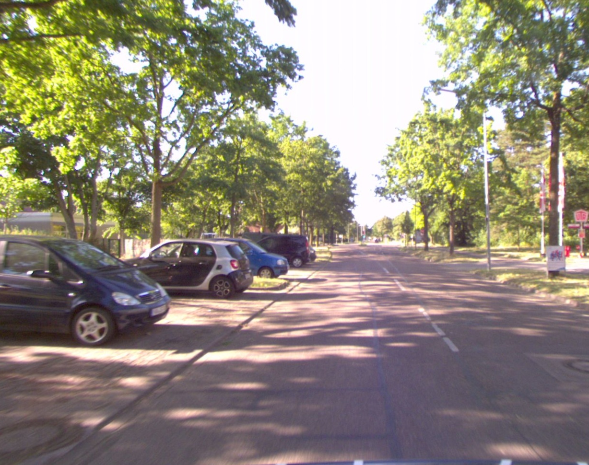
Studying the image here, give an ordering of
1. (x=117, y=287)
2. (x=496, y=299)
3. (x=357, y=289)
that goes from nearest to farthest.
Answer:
1. (x=117, y=287)
2. (x=496, y=299)
3. (x=357, y=289)

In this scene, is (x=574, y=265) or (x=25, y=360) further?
(x=574, y=265)

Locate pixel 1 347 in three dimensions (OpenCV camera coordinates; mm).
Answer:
(-4370, 1774, 7424)

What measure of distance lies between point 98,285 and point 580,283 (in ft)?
43.2

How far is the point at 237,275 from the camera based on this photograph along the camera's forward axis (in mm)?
11820

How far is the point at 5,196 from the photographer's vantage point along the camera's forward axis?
71.6 feet

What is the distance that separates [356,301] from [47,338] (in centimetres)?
639

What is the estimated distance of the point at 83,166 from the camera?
30.2 meters

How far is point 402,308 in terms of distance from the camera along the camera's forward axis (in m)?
9.37

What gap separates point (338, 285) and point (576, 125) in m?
11.4

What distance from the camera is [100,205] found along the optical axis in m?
32.0

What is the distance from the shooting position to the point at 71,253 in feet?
25.4

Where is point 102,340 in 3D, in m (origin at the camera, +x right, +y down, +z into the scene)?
(-2.63, 1.54, 6.67)

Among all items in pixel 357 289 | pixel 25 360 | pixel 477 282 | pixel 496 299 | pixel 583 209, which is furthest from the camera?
pixel 583 209

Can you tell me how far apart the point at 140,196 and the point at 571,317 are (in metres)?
32.8

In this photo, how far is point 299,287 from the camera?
15284 millimetres

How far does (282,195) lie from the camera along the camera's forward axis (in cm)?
3577

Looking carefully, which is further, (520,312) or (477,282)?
(477,282)

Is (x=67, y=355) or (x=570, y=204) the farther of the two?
(x=570, y=204)

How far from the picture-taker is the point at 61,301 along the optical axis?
681 cm

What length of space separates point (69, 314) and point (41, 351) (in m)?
0.87

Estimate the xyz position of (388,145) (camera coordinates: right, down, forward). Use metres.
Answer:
(10.98, -9.79, 48.17)

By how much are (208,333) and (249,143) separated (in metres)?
25.3
